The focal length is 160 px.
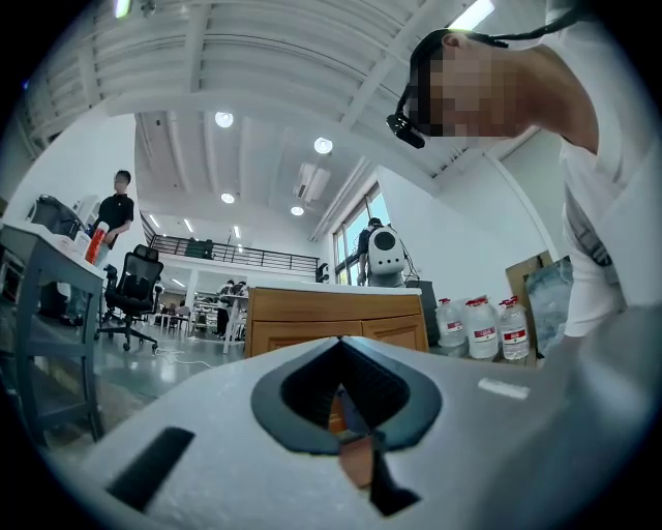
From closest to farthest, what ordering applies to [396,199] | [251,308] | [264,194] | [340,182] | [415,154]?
[251,308]
[415,154]
[396,199]
[340,182]
[264,194]

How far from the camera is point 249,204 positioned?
6906mm

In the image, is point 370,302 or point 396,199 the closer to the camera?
point 370,302

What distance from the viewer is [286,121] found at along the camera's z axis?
4.480 feet

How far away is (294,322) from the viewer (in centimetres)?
33.4

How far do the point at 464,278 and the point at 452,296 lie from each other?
0.338 meters

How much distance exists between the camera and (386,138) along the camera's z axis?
1.775 metres

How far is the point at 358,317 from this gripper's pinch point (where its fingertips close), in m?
0.318

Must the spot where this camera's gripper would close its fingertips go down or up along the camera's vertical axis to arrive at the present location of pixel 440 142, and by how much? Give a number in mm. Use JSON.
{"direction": "up", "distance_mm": 1903}

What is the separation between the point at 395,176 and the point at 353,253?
276.3 centimetres

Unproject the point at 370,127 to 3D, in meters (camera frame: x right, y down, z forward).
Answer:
(0.479, -1.791, 1.645)

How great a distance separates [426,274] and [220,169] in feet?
26.585

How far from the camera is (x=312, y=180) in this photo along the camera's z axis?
17.109 feet

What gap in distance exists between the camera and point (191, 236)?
555.9 centimetres

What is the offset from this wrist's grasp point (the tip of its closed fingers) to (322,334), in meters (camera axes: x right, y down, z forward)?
(-0.037, 0.116, 0.239)

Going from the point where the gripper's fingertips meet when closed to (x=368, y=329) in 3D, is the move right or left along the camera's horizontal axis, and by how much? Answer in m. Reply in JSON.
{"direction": "right", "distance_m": 0.087}

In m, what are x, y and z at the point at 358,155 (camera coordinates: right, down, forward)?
(0.805, -3.625, 4.602)

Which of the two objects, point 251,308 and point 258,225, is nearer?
point 251,308

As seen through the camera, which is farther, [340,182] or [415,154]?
[340,182]

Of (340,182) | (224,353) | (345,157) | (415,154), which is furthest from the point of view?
(340,182)

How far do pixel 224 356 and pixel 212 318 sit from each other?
517.0 cm

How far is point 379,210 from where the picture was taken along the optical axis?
14.782 feet

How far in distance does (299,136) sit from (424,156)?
160.76 inches

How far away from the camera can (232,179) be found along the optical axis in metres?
5.646

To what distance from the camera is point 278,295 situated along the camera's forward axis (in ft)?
1.110

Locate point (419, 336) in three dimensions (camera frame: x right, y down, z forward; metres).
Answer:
(0.302, 0.262, 0.486)

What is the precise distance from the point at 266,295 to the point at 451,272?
271.7cm
